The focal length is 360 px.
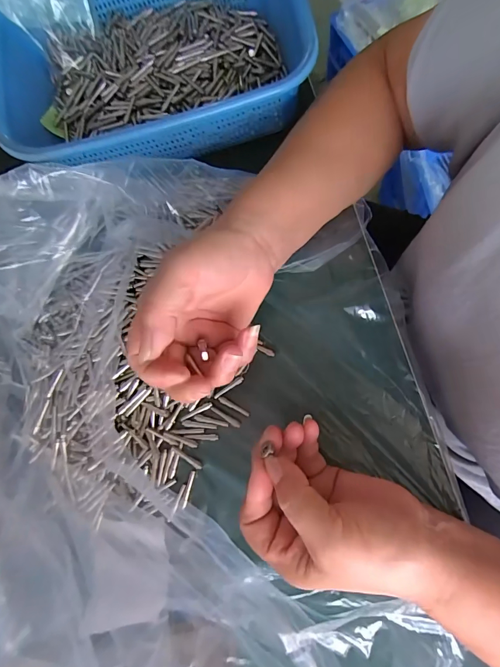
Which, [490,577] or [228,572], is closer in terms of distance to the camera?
[490,577]

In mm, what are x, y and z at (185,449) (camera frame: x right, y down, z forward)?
(-52, 95, 309)

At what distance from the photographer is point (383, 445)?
0.287 metres

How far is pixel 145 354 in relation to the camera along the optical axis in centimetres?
21.7

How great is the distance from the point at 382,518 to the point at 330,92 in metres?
0.310

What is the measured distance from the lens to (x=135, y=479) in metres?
0.305

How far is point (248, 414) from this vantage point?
30.8cm

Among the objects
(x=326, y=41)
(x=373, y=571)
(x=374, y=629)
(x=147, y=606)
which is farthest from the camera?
(x=326, y=41)

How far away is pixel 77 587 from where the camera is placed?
0.288 meters

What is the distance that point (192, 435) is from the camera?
1.017 ft

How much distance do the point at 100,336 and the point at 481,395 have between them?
0.977 feet

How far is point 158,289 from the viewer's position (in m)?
0.213

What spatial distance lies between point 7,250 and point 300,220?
0.638 ft

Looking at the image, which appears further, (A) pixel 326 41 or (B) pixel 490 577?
(A) pixel 326 41

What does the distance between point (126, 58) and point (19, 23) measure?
9.8 centimetres

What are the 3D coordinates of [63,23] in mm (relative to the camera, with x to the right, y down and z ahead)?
(-185, -311, 368)

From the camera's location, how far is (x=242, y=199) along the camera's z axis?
0.255 m

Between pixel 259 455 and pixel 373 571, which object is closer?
pixel 373 571

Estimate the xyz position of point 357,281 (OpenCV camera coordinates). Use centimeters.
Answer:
(9.6, -4.7, 31.3)

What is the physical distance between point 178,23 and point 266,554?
1.613 feet

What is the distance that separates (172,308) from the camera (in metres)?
0.216

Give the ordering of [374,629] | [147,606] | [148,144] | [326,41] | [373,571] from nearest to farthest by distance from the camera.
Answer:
[373,571], [374,629], [147,606], [148,144], [326,41]

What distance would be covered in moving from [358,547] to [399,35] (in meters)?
0.371
